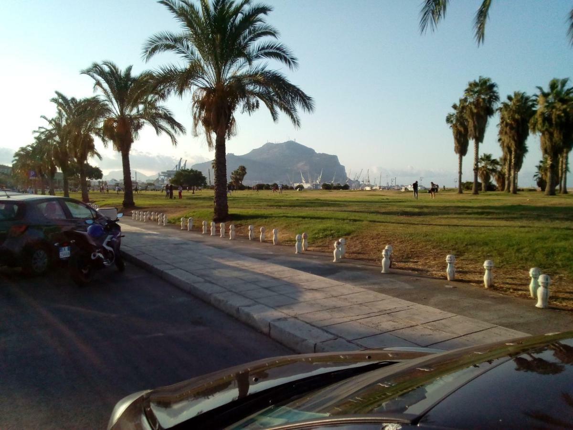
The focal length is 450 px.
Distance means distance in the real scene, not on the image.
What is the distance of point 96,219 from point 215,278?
3104mm

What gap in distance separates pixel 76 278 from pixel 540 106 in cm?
4399

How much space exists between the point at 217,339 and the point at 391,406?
4350 mm

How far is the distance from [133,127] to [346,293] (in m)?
25.2

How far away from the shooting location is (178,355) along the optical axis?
5.14m

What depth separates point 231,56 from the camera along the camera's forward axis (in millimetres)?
17703

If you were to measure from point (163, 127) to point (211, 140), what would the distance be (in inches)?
460

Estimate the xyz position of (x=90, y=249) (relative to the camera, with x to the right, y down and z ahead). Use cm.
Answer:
(-362, 63, 838)

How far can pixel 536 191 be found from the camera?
55.5m

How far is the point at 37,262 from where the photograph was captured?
905cm

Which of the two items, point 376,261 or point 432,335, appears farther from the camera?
point 376,261

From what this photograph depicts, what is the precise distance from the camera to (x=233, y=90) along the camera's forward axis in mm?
17484

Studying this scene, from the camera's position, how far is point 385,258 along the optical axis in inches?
376

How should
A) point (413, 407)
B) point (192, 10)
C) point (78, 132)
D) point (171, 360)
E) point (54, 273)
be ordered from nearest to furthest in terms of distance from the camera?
point (413, 407) → point (171, 360) → point (54, 273) → point (192, 10) → point (78, 132)

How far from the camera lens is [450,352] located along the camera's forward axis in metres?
2.54

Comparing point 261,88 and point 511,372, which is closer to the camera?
point 511,372

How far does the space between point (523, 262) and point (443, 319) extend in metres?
4.14

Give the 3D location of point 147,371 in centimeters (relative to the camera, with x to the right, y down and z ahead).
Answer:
(-144, 162, 467)

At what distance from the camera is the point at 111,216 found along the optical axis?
10969 mm

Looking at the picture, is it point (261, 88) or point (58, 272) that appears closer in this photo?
point (58, 272)

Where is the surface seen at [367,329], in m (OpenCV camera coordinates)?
(1.04, 1.47, 5.80)

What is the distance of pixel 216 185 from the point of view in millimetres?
19344

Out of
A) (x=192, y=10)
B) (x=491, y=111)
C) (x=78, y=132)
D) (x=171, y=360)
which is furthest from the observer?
(x=491, y=111)
